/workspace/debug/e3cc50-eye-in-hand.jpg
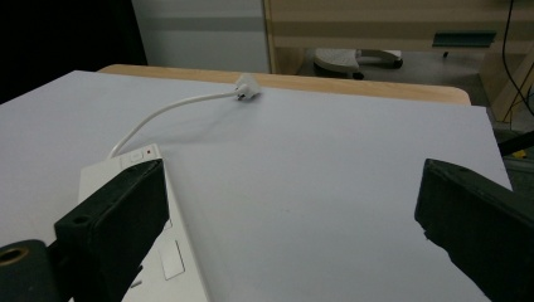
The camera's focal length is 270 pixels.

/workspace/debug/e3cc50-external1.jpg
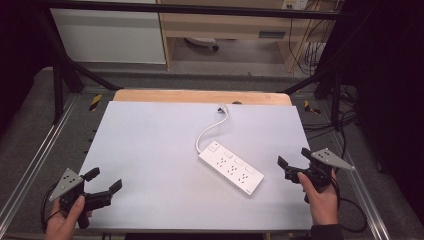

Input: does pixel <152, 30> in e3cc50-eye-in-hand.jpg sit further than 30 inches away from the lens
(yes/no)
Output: Yes.
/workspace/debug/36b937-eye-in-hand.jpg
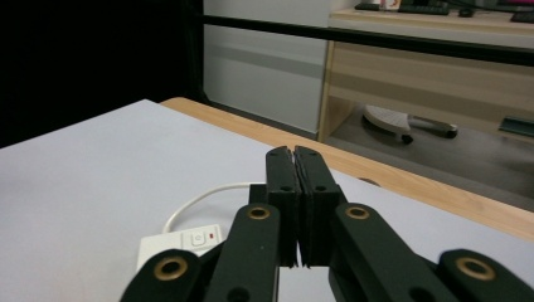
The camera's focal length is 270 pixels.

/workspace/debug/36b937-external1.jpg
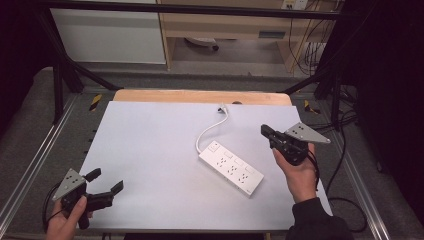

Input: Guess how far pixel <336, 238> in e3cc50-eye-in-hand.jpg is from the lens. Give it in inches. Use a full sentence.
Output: The estimated depth of pixel <336, 238> in e3cc50-eye-in-hand.jpg from the camera is 8.8 inches.
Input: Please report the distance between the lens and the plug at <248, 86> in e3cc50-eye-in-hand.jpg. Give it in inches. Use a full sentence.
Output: The plug at <248, 86> in e3cc50-eye-in-hand.jpg is at a depth of 16.0 inches.
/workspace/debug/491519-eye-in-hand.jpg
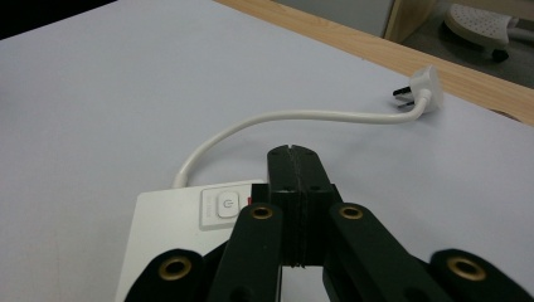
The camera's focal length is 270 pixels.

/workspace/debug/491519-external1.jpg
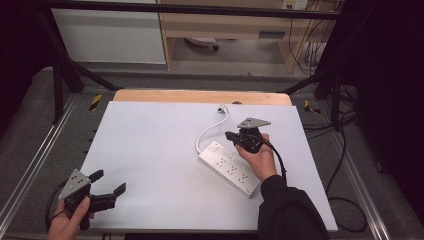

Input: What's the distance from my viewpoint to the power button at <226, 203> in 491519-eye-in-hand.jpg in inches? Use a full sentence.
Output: As far as I can tell, the power button at <226, 203> in 491519-eye-in-hand.jpg is 6.7 inches from the camera.
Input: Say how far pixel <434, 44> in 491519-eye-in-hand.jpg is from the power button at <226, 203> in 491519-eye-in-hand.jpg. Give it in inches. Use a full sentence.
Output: A straight line from pixel <434, 44> in 491519-eye-in-hand.jpg to the power button at <226, 203> in 491519-eye-in-hand.jpg would be 66.2 inches long.
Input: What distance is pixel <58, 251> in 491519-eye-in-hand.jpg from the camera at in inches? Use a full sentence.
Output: The z-distance from the camera to pixel <58, 251> in 491519-eye-in-hand.jpg is 7.1 inches.
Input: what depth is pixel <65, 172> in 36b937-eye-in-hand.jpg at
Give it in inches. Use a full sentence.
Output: Pixel <65, 172> in 36b937-eye-in-hand.jpg lies at roughly 16.7 inches from the camera.
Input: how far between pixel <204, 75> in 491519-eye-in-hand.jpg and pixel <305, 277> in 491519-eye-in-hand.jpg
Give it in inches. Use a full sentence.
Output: Between pixel <204, 75> in 491519-eye-in-hand.jpg and pixel <305, 277> in 491519-eye-in-hand.jpg, the distance is 9.2 inches.
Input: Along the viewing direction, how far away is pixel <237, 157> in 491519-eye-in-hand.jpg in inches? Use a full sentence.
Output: The estimated depth of pixel <237, 157> in 491519-eye-in-hand.jpg from the camera is 8.9 inches.
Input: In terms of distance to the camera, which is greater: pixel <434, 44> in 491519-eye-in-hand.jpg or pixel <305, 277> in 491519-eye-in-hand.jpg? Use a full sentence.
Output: For pixel <434, 44> in 491519-eye-in-hand.jpg versus pixel <305, 277> in 491519-eye-in-hand.jpg, the deeper object is pixel <434, 44> in 491519-eye-in-hand.jpg.
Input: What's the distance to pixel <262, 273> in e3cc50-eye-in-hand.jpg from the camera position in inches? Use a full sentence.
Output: Seen from the camera, pixel <262, 273> in e3cc50-eye-in-hand.jpg lies at a depth of 8.1 inches.
